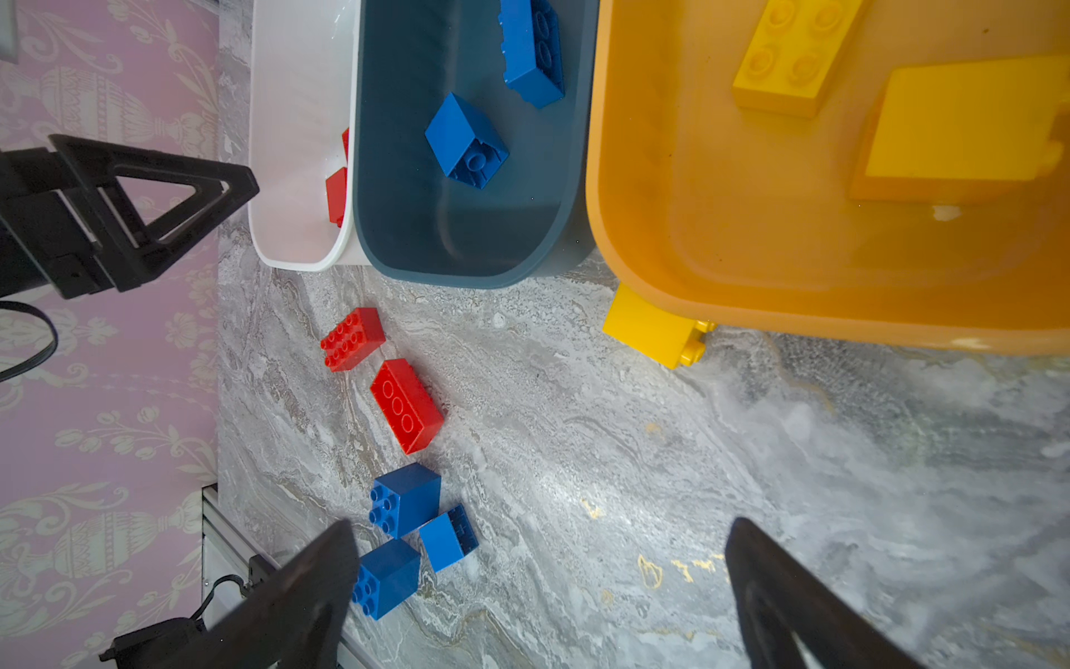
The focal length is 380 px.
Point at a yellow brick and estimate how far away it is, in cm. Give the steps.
Location: (804, 31)
Edges: (755, 32), (834, 66)
Span in the image = sqrt((834 - 755)^2 + (66 - 32)^2) = 86 px
Physical span ≈ 3.3 cm
Depth = focal length * physical span / span in the image = 380 * 3.3 / 86 = 14.6 cm
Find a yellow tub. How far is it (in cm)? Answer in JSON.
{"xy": [733, 233], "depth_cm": 17.6}
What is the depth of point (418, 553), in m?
0.31
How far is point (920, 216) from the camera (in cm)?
14.2
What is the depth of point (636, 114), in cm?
16.4
